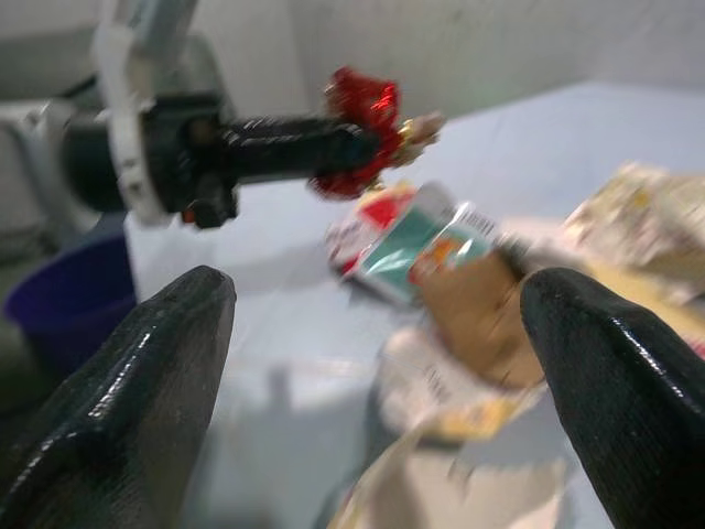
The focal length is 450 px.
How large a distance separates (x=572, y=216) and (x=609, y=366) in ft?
1.019

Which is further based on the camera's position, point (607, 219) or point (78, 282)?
point (78, 282)

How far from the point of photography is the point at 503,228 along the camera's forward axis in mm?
306

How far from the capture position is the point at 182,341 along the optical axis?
70mm

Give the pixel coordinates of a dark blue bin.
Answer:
[55, 309]

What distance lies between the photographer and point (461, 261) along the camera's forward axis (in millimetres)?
288

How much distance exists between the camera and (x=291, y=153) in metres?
0.208

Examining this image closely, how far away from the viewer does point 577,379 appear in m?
0.078

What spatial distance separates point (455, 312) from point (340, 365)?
0.074 metres

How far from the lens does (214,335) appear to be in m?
0.084

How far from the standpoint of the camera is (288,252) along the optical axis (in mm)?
370

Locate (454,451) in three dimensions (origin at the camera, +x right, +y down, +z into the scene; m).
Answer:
(0.045, 0.084, 0.193)

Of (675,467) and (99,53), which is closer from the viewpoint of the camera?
(675,467)

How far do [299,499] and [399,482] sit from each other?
4.4cm

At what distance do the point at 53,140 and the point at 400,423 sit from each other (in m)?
0.187

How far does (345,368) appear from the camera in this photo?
0.249 meters

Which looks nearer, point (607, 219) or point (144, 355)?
point (144, 355)

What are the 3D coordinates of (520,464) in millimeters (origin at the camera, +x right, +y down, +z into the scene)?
(70, 85, 184)
